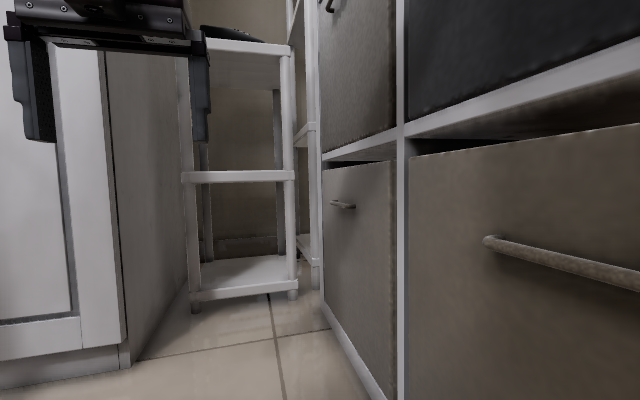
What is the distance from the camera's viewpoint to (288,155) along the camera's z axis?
0.714 meters

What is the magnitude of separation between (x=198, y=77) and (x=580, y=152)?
0.272 meters

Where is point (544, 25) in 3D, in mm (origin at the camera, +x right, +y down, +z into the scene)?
(125, -97, 151)

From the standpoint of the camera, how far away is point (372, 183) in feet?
1.216

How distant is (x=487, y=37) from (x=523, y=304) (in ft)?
0.586

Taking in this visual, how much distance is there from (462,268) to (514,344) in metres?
0.058

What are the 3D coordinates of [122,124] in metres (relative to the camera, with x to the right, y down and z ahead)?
(-0.363, -0.139, 0.496)

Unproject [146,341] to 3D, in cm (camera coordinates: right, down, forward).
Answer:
(-36.1, 29.4, 56.1)

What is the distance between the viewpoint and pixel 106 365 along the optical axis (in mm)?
478

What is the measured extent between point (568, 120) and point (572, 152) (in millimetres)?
115

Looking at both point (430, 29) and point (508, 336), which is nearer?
point (508, 336)

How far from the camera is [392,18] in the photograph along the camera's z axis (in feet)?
1.015

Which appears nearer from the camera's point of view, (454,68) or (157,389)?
(454,68)

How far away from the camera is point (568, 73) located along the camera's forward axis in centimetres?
14.3

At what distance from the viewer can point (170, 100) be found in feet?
2.680

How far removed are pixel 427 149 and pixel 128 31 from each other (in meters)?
0.298

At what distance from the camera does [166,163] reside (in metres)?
0.750

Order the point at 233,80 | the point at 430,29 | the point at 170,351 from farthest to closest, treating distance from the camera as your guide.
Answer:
the point at 233,80, the point at 170,351, the point at 430,29

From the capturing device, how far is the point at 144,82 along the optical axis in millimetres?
613

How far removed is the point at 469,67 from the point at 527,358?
0.202m

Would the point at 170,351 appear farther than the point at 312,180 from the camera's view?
No

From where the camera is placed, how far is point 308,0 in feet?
2.462

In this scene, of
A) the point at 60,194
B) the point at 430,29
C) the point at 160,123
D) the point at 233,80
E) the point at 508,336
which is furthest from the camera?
the point at 233,80
